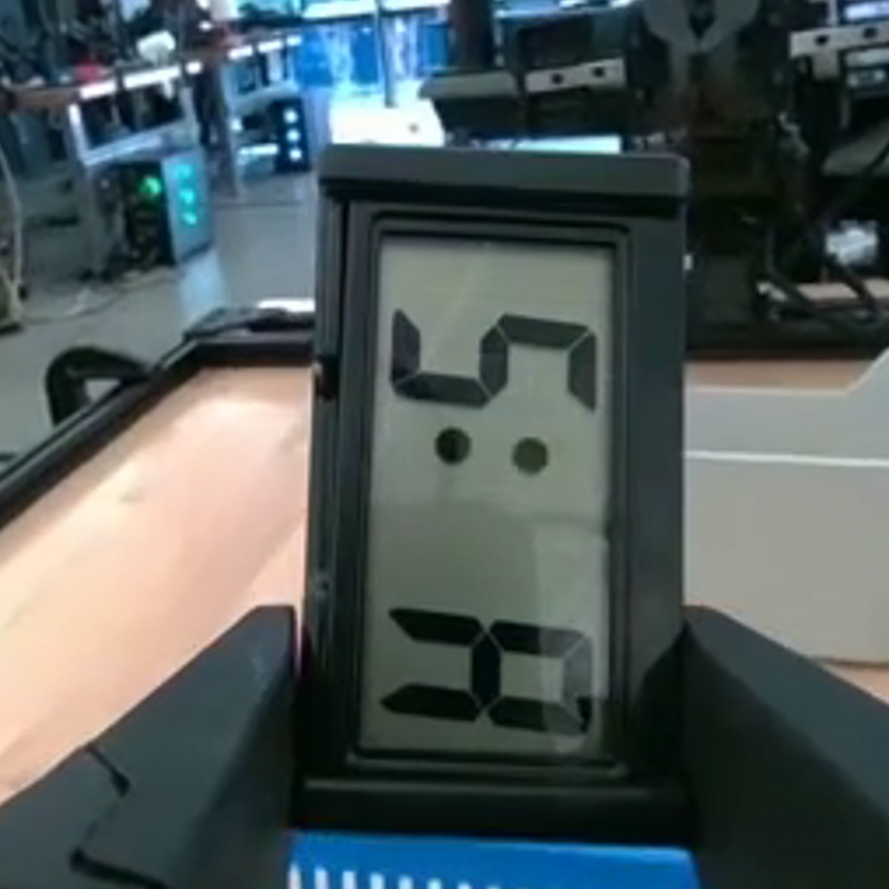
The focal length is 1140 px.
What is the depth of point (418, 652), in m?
0.098
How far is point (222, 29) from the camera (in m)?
4.614
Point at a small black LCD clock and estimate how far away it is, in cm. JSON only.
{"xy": [491, 617], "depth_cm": 9.9}
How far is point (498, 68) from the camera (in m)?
1.158
